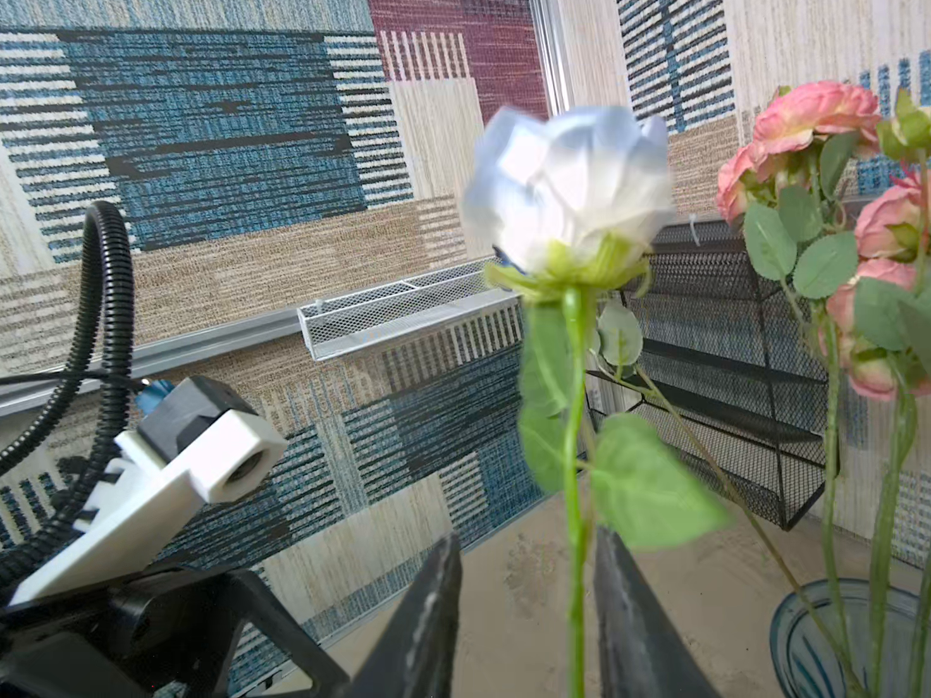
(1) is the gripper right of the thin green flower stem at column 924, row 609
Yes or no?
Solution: No
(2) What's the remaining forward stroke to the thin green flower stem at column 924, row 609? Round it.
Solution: About 6 cm
